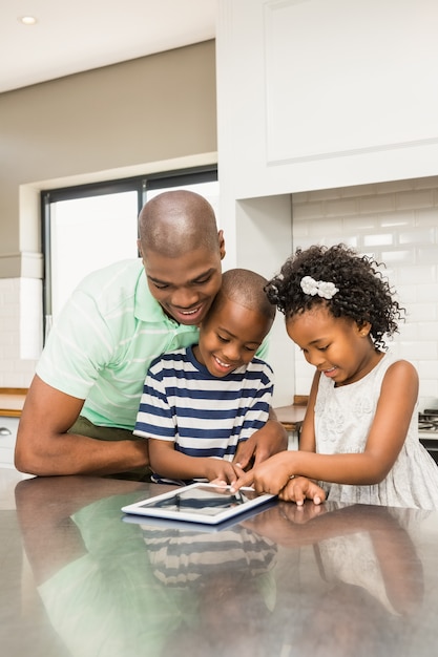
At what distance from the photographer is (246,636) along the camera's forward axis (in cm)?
55

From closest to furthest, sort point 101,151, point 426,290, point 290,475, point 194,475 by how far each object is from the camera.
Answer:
point 290,475
point 194,475
point 426,290
point 101,151

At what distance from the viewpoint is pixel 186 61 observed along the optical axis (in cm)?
359

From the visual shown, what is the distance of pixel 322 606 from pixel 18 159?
403cm

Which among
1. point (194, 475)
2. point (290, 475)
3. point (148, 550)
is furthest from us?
point (194, 475)

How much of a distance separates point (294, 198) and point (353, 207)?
0.91ft

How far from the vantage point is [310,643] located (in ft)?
1.74

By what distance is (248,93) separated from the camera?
2.68 metres

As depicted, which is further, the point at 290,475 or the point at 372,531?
the point at 290,475

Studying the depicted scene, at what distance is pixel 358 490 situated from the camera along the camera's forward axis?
1450mm

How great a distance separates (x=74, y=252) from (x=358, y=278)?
3.06m

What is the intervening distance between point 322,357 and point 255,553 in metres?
0.73

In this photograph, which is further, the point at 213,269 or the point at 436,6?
the point at 436,6

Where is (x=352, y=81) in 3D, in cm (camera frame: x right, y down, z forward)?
(48, -90, 248)

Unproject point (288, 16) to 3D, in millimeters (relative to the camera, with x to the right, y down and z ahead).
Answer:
(264, -1191, 2602)

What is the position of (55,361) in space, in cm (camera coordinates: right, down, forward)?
(-33, 7, 138)

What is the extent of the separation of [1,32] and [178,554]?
3.28 m

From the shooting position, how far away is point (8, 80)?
402cm

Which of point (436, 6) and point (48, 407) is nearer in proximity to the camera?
point (48, 407)

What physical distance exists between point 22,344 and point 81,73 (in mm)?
1631

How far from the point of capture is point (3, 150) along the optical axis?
4227 millimetres

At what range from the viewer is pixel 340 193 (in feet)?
9.75

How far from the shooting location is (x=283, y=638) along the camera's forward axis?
54 centimetres
